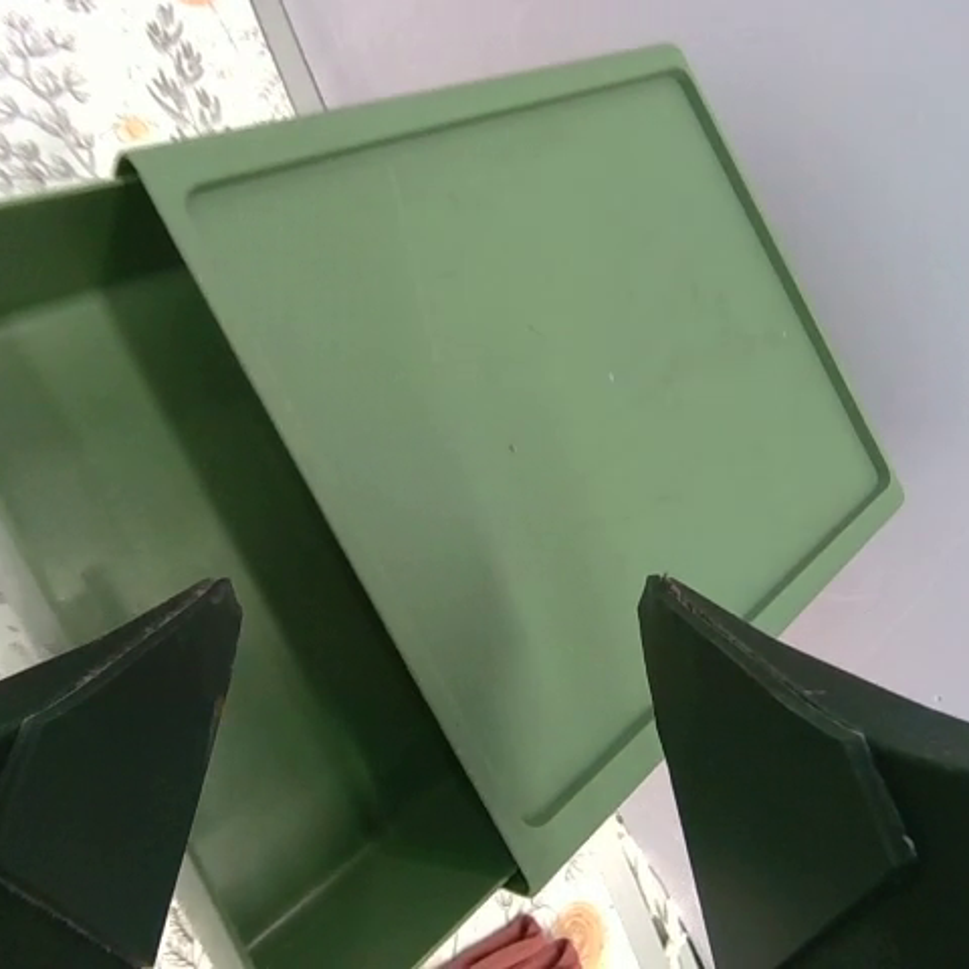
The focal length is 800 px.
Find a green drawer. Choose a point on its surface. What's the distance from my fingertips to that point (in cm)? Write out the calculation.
Where the fingertips would meet: pixel (437, 595), depth ≈ 14.9 cm
Green drawer: pixel (437, 368), depth ≈ 19.7 cm
Ahead = object depth − fingertip depth = 19.7 − 14.9 = 4.8 cm
Right of the fingertips ≈ -0.1 cm
Down from the fingertips ≈ -5.0 cm
Total distance = √(ahead² + right² + down²) = √(4.8² + (-0.1)² + (-5.0)²) = 6.9 cm
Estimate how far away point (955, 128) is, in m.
0.24
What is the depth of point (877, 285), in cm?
26.8
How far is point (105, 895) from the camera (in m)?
0.09
